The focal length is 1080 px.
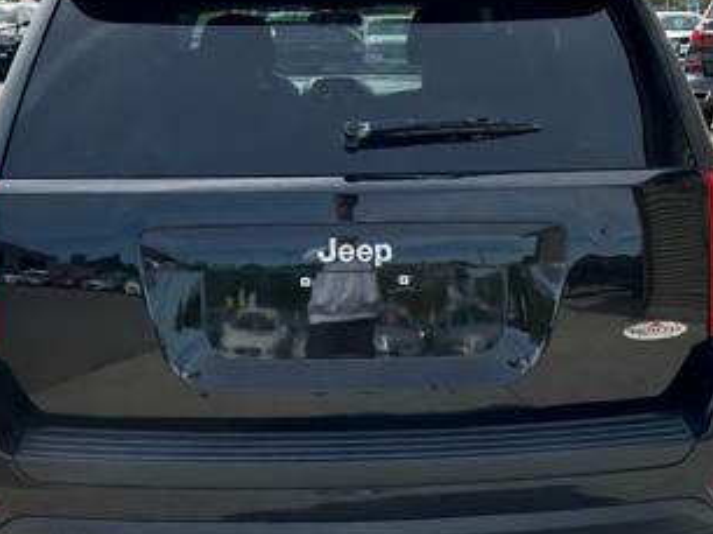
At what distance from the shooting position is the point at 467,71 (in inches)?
91.9

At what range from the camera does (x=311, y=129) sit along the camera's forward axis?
224 cm

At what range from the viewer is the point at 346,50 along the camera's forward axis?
2550 millimetres

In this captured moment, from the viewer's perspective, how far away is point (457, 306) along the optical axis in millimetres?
2184

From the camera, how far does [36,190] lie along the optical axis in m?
2.18

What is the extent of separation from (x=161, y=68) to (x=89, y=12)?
0.24 m

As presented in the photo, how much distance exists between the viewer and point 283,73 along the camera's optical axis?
2.34 metres

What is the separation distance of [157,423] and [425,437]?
1.78 ft

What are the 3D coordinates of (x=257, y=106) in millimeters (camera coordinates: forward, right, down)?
(2276, -210, -341)

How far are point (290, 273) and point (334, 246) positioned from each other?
0.10m

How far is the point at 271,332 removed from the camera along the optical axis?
7.10ft

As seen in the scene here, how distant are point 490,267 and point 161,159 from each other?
0.71 m

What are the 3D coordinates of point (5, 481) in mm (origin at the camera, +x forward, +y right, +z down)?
(2213, -714, 435)

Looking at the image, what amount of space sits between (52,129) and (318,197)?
589mm

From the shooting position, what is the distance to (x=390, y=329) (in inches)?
85.8

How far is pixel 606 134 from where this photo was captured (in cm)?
229

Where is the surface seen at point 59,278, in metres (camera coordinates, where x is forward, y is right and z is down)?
(2.17, -0.60, 0.02)

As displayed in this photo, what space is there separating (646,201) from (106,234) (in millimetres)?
1103
